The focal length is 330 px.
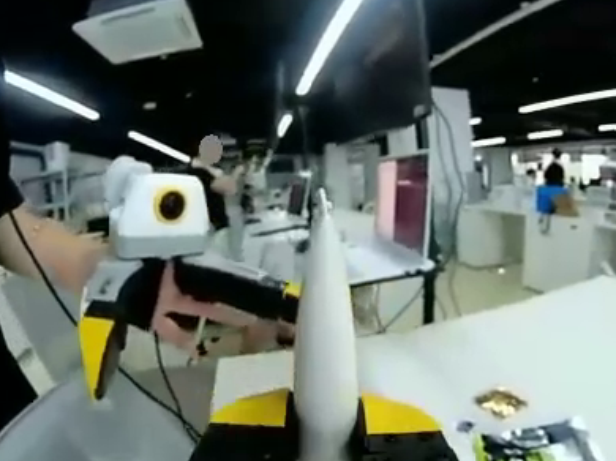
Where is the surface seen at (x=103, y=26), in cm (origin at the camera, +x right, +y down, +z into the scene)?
(-165.2, -162.7, 191.1)

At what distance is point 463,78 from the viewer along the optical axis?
4.292 m

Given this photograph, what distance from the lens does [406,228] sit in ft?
2.498

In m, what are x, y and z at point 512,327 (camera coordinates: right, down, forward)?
(0.434, 0.206, 0.594)

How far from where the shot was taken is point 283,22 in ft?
9.181

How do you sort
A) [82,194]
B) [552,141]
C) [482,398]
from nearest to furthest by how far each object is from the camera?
1. [482,398]
2. [552,141]
3. [82,194]

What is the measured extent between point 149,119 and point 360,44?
5720 mm

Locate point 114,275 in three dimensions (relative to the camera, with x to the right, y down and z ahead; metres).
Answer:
(-0.133, 0.029, 0.199)

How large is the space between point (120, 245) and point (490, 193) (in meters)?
4.050

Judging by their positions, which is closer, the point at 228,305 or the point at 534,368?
the point at 228,305

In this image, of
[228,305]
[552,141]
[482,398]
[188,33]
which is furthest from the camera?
[552,141]

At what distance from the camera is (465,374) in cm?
46.5

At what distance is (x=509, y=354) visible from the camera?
1.623 feet

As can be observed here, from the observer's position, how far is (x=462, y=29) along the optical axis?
2.901 meters

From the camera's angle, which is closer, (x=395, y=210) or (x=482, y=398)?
(x=482, y=398)

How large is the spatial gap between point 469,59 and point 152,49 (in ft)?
12.447

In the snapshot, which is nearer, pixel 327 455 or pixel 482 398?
pixel 327 455

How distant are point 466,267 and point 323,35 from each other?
303.8 centimetres

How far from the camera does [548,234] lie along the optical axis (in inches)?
90.06

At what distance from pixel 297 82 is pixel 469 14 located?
2561 millimetres

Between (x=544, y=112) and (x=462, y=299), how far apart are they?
418.3 centimetres

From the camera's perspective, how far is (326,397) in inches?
3.30

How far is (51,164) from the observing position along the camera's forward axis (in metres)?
4.271
